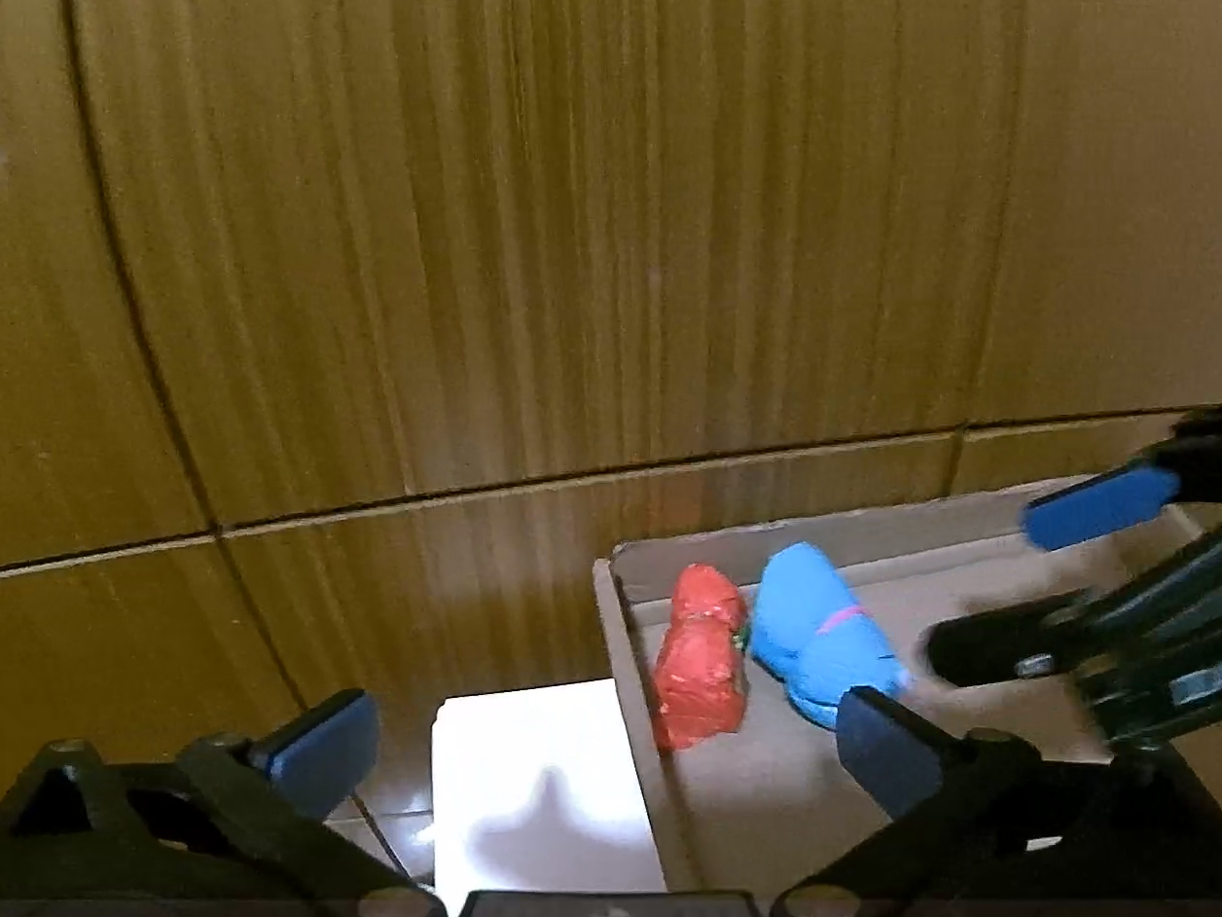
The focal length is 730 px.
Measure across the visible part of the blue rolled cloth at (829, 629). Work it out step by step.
True span ≈ 4.9 cm
Opposite edges: (770, 673), (861, 606)
Apparent span = √((861 − 770)² + (673 − 606)²) = 113 px
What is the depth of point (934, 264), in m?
0.274
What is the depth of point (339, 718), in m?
0.113
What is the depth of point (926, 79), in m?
0.223
